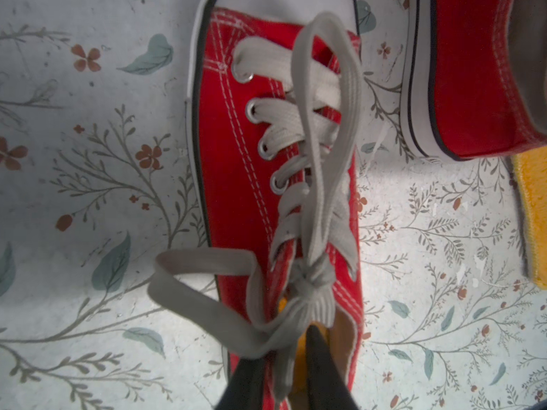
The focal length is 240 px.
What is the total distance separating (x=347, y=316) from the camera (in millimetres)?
92

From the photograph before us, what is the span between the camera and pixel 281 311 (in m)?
0.079

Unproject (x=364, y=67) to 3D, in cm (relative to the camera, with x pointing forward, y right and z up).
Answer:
(15.9, 6.3, 8.8)

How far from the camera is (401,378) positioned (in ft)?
0.649

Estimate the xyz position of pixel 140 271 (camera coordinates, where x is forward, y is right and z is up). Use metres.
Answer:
(0.133, -0.073, -0.034)

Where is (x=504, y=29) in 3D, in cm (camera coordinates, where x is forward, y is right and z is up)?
(11.0, 11.3, 8.0)

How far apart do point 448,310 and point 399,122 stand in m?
0.164

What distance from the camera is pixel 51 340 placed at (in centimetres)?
12.5

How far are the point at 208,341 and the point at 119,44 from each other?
0.523 ft

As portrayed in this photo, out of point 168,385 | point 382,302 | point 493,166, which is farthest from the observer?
point 493,166

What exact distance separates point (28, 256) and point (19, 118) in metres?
0.061

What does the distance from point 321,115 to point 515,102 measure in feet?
0.351

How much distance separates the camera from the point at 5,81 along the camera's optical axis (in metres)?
0.110

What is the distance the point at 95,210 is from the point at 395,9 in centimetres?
22.3

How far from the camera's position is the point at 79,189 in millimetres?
122

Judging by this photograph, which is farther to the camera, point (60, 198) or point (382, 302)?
point (382, 302)

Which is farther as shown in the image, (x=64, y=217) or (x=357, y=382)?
(x=357, y=382)

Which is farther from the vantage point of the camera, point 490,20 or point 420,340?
point 420,340

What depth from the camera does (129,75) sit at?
0.123 metres

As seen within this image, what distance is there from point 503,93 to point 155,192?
0.190 meters

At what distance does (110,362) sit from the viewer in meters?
0.134

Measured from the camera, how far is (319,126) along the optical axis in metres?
0.093

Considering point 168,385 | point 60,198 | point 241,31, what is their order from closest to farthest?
point 241,31
point 60,198
point 168,385
